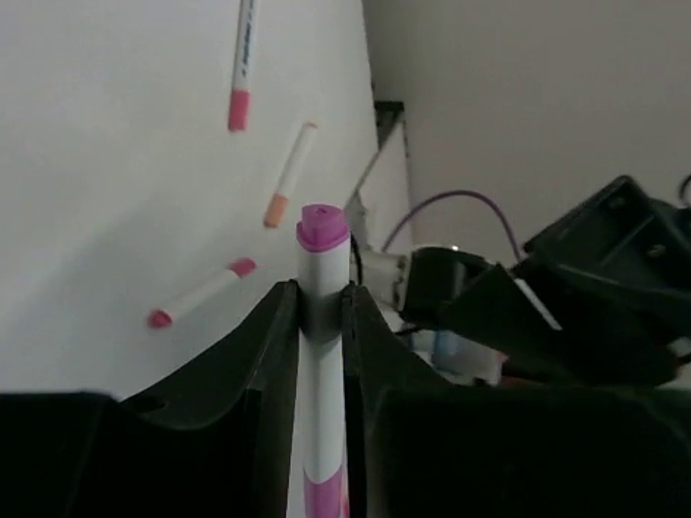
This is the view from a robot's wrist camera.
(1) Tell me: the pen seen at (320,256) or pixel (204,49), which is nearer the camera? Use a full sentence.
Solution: In this photo, of the pen seen at (320,256) and pixel (204,49), the one closer to the camera is the pen seen at (320,256).
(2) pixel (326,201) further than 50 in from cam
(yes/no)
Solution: no
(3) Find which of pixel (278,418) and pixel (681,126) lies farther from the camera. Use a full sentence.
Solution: When pixel (278,418) and pixel (681,126) are compared by camera distance, the farther is pixel (681,126).
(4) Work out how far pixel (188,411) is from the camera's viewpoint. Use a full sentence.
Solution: Along the camera's viewing axis, pixel (188,411) is 2.7 in out.
